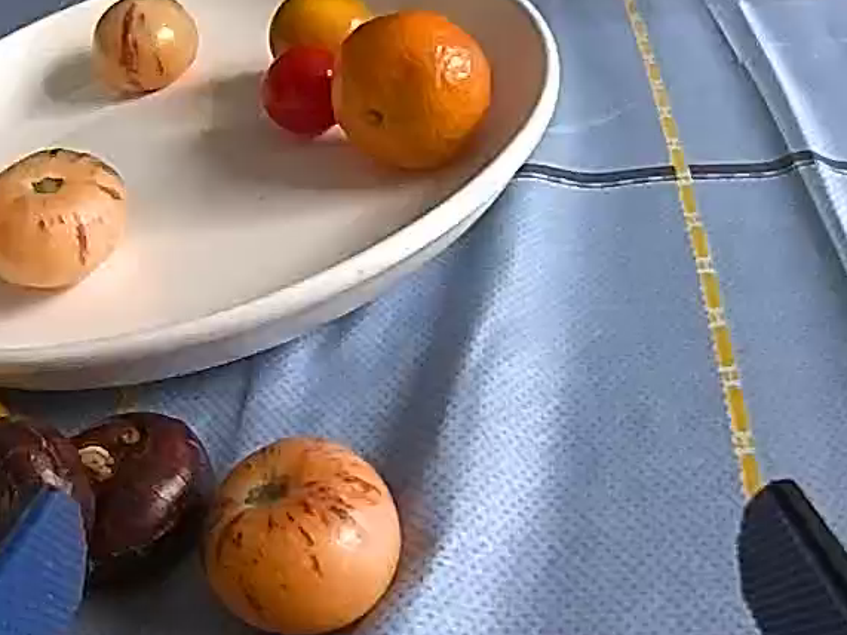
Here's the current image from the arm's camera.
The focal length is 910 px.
toward the speckled orange-yellow tomato at pixel 303,522, the camera-relative depth direction for the white oval plate at pixel 261,235: closer
Looking at the image, the speckled orange-yellow tomato at pixel 303,522 is positioned relative to the white oval plate at pixel 261,235 in this vertical direction: down.
Answer: to be horizontally centred in the photo, the white oval plate at pixel 261,235 moves right.
